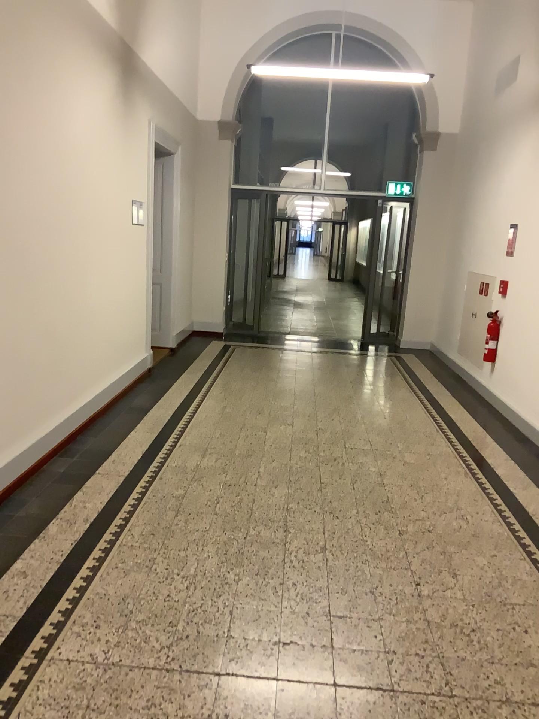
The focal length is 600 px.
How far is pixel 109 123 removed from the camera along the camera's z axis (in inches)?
186

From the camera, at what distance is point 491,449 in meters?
4.50

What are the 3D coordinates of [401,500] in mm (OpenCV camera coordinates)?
(796, 887, 3574)

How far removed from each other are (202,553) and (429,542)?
117 cm

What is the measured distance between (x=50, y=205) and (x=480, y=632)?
3.20m

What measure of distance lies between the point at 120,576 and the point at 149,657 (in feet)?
1.80

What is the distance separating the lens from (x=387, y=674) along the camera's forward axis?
6.97 ft

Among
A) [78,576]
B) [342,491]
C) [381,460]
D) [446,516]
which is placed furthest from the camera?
[381,460]

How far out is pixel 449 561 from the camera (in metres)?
2.90

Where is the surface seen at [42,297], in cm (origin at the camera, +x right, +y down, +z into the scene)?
(-136, -32, 358)

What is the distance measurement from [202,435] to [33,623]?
2.27 m

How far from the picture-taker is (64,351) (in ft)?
13.1

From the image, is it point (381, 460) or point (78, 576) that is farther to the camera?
point (381, 460)

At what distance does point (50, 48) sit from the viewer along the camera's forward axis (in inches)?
139

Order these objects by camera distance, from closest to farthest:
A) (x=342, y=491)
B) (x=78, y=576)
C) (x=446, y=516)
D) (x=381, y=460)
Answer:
1. (x=78, y=576)
2. (x=446, y=516)
3. (x=342, y=491)
4. (x=381, y=460)

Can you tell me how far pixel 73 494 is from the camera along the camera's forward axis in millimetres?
3348

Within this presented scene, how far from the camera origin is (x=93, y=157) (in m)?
4.34

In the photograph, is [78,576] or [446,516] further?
[446,516]

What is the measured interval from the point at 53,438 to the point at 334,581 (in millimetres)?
2122

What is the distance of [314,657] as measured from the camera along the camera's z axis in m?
2.19

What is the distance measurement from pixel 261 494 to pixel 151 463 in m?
0.80

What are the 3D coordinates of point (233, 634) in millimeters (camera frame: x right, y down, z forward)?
(-135, 1081, 2281)
